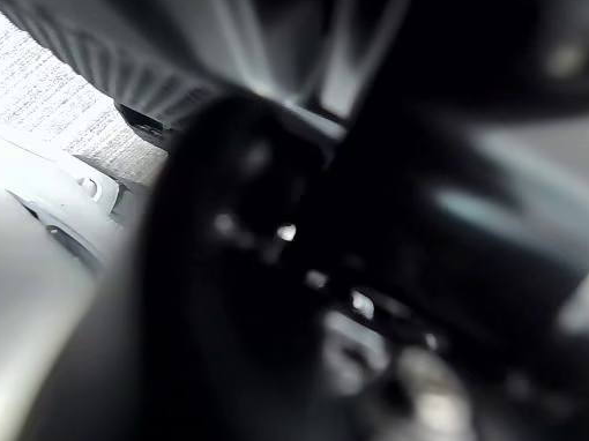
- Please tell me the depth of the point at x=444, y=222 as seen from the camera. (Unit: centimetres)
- approx. 6.3 centimeters
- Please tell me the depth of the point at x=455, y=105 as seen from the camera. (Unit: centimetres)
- approx. 5.4 centimeters
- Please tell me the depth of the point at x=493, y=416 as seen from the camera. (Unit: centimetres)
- approx. 6.4 centimeters
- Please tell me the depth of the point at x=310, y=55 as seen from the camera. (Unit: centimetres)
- approx. 5.7 centimeters
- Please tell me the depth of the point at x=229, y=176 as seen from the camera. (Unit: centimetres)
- approx. 7.1 centimeters
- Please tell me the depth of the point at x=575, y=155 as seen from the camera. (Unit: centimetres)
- approx. 5.4 centimeters
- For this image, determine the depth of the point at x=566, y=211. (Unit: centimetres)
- approx. 5.9 centimeters
